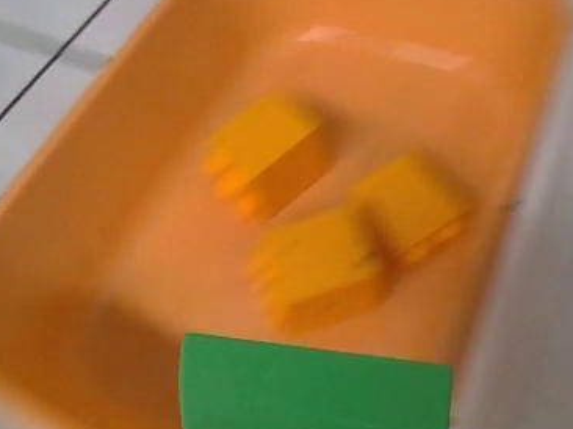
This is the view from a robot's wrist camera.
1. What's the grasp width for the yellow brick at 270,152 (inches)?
Around 2 in, I'd say.
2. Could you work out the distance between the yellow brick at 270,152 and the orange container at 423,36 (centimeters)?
Straight line: 10 cm.
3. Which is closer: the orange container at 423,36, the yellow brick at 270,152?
The yellow brick is nearer the lens.
